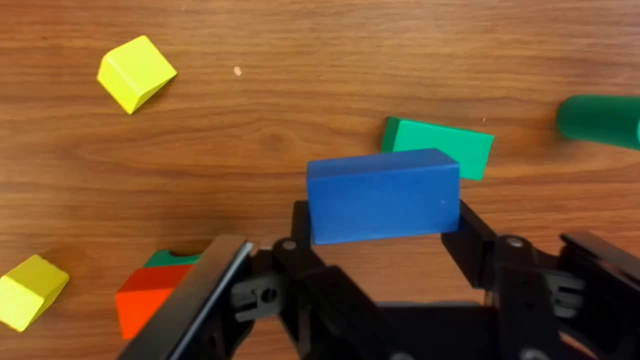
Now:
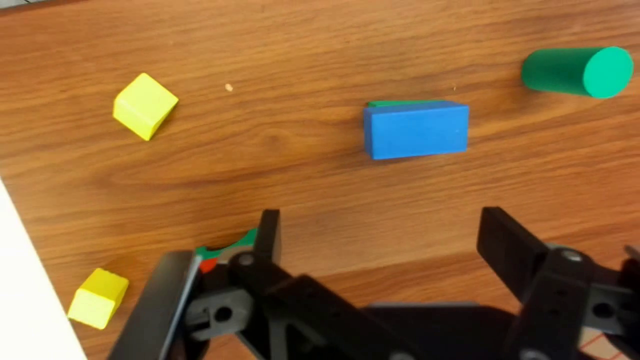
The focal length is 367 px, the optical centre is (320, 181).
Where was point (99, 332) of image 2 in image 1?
[18, 334]
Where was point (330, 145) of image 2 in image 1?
[338, 157]
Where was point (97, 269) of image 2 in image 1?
[34, 255]
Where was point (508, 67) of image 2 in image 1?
[544, 107]
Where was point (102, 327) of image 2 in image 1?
[21, 328]
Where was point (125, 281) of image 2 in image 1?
[65, 276]
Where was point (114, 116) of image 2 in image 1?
[98, 78]
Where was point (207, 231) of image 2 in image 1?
[177, 232]
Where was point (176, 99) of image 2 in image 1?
[174, 72]
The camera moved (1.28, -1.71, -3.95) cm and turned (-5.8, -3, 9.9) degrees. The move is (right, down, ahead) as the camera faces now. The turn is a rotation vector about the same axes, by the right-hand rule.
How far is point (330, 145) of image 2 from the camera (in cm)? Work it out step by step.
Match in image 1: (338, 157)
Lens distortion: small
With the camera's turn undone = (338, 157) rotated by (5.8, 3, -9.9) degrees = (350, 115)
Disparity in y = 115 - 145 = -30 px
Pixels from centre = 115 - 181 = -66 px
Depth = (focal length * move down - pixels from centre * move ahead) / disparity = (367 * (-1.71) - (-66) * (-3.95)) / (-30) = (-627.57 - 260.7) / (-30) = -888.27 / (-30) = 29.6 cm
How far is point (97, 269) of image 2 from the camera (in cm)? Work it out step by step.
Match in image 1: (34, 255)
Lens distortion: small
With the camera's turn undone = (34, 255) rotated by (5.8, 3, -9.9) degrees = (82, 259)
Disparity in x = 82 - 97 = -15 px
Pixels from centre = 82 - 320 = -238 px
Depth = (focal length * move right - pixels from centre * move ahead) / disparity = (367 * 1.28 - (-238) * (-3.95)) / (-15) = (469.76 - 940.1) / (-15) = -470.34 / (-15) = 31.4 cm
